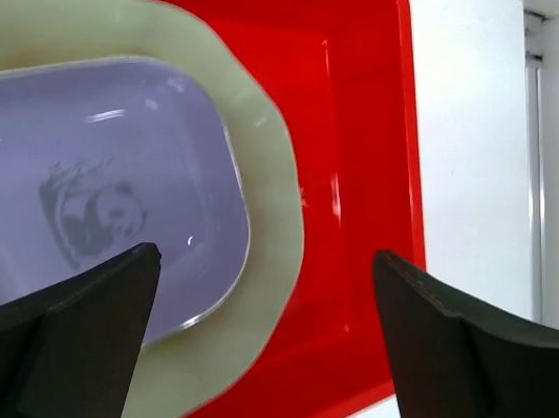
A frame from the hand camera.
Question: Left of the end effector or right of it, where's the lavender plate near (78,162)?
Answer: left

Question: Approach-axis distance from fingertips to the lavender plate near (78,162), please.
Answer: around 71 mm

